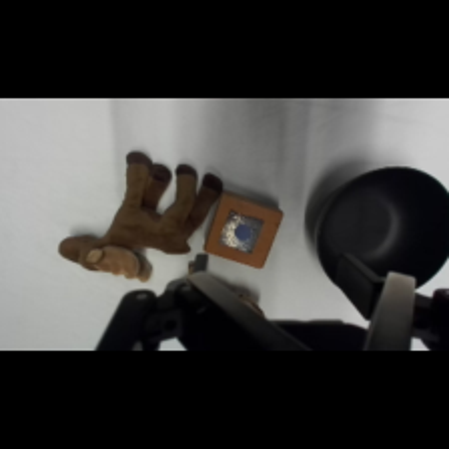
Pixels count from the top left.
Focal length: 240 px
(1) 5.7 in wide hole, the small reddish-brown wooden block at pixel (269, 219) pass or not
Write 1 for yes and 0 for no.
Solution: 1
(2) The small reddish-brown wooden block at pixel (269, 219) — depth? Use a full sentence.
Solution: Relative to the camera, the small reddish-brown wooden block at pixel (269, 219) sits at a depth of 0.34 m.
